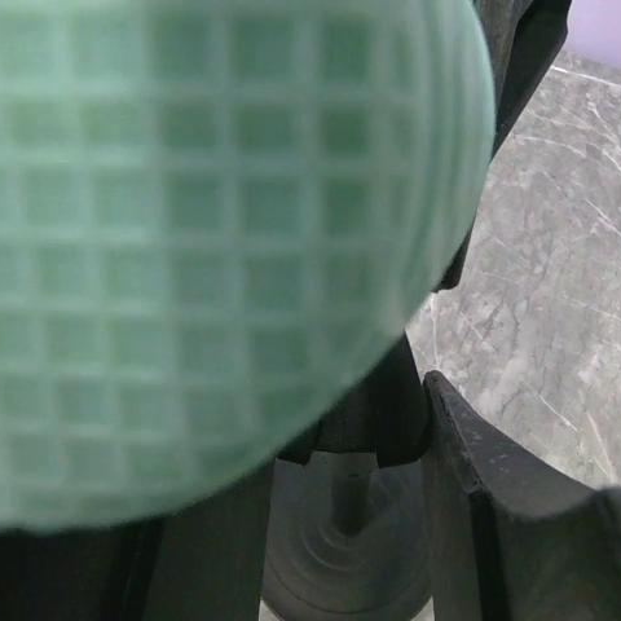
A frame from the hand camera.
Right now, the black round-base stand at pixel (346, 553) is 168 millimetres from the gripper tips.
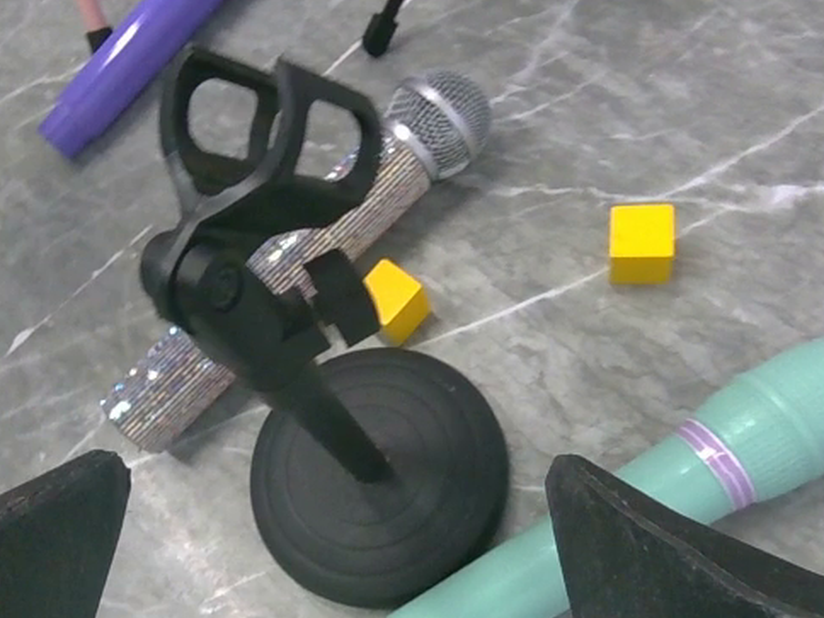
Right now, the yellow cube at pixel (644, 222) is 223 millimetres from the gripper tips.
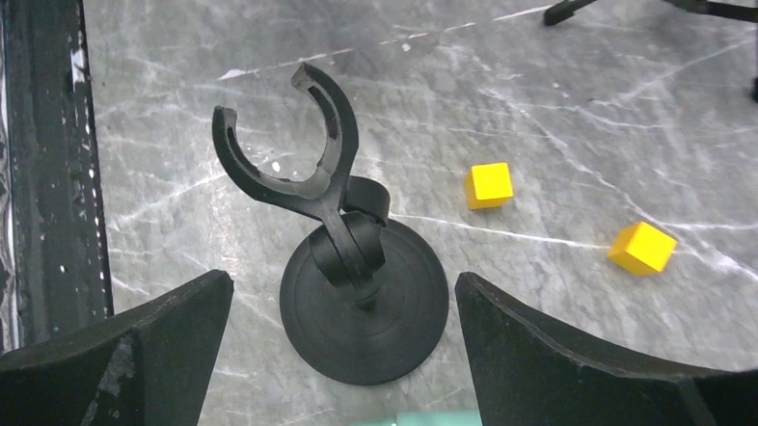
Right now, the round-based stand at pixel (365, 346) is 136 millimetres from the gripper tips.
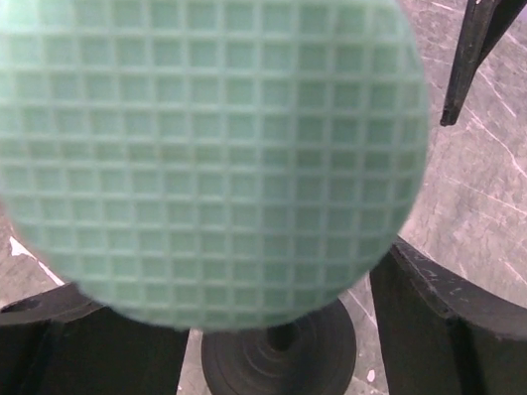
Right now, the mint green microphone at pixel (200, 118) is 90 millimetres from the gripper tips.
